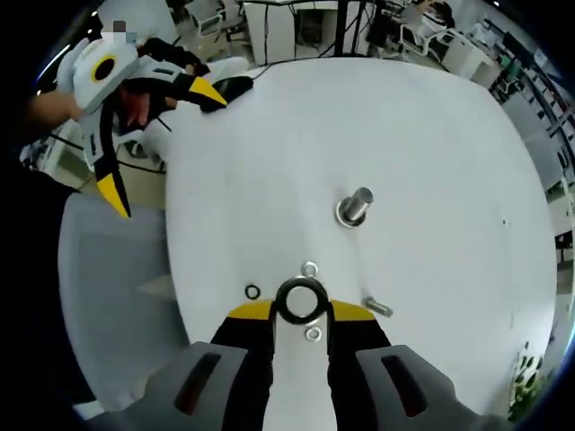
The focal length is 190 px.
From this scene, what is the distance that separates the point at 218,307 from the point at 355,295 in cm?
16.5

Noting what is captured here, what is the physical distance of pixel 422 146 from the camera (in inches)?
9.75

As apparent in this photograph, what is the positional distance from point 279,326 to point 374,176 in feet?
0.735

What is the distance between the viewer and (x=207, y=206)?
23.9 cm

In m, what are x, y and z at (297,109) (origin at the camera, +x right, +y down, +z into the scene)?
(0.007, -0.180, 0.275)

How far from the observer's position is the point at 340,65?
31.1 centimetres

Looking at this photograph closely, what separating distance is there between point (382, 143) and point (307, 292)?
235 mm

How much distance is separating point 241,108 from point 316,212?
227 mm

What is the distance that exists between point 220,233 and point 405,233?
23.6 cm

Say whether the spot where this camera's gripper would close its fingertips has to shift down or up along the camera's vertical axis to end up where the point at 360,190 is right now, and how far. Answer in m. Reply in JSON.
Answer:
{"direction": "up", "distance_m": 0.087}

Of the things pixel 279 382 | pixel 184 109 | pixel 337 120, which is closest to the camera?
pixel 279 382

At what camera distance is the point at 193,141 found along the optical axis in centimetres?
27.3

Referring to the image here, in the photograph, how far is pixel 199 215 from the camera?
0.237m

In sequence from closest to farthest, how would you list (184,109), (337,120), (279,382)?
(279,382) → (337,120) → (184,109)

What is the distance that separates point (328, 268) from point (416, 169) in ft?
0.649

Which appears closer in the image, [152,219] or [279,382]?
[279,382]

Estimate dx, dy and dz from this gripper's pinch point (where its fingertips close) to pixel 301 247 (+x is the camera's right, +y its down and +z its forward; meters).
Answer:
(0.005, -0.029, 0.093)

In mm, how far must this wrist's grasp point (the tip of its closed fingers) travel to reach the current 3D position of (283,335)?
101

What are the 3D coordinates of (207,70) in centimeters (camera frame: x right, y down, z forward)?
(-41.8, -72.6, 65.0)

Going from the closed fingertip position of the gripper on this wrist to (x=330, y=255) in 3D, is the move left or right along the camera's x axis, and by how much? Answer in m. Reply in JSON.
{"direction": "right", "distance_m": 0.038}

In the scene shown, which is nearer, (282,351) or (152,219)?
(282,351)

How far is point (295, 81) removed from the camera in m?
0.298

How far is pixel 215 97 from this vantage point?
0.528 feet

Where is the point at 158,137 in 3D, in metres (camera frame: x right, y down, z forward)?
(-0.543, -0.327, 0.576)

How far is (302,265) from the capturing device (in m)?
0.214

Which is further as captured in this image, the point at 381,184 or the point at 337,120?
the point at 337,120

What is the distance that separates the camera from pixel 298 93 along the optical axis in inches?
11.28
